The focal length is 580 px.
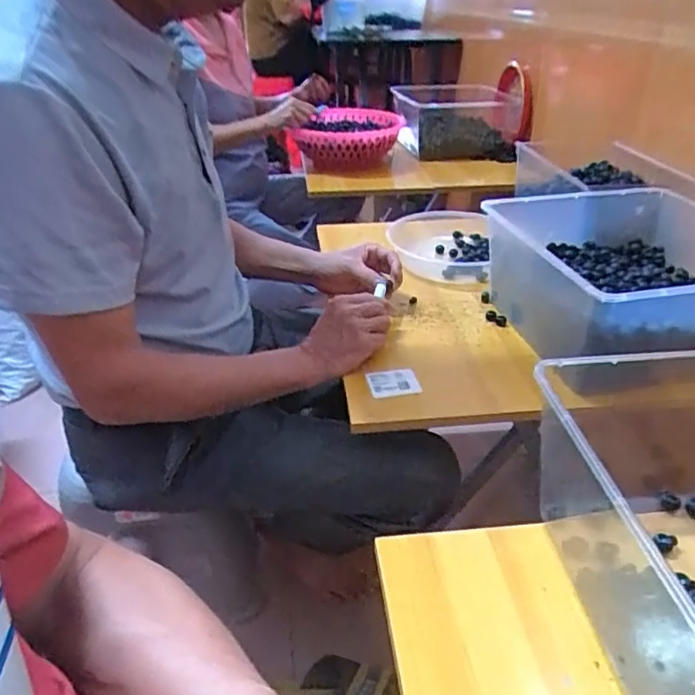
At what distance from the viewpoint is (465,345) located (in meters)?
0.773

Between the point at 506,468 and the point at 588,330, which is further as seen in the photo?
the point at 506,468

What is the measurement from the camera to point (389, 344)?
0.764m

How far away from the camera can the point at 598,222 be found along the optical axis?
0.871 m

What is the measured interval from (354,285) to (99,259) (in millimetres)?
362

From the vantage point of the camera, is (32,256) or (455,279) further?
(455,279)

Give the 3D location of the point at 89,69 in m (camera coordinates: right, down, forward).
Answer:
(-0.233, -0.252, 0.521)

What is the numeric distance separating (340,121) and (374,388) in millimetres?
991

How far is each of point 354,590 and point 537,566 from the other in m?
0.565

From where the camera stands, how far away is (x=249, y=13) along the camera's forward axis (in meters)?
2.397

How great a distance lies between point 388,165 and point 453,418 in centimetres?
97.1

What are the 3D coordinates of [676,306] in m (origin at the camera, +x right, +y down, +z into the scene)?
(0.348, -0.043, 0.608)

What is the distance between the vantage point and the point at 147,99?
565mm

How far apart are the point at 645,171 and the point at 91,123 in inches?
41.15

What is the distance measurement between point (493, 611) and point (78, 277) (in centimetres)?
44.9

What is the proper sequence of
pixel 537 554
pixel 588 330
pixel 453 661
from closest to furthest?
pixel 453 661
pixel 537 554
pixel 588 330

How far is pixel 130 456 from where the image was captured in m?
0.708

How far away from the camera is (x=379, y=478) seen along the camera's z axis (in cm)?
70.7

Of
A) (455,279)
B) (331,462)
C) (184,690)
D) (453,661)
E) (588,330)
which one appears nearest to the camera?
(184,690)

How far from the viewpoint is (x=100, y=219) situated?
0.516m

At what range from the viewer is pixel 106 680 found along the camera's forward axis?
324 millimetres

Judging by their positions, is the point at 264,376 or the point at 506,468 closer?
the point at 264,376

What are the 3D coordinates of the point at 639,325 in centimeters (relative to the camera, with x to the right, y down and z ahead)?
(31.9, -2.4, 63.0)
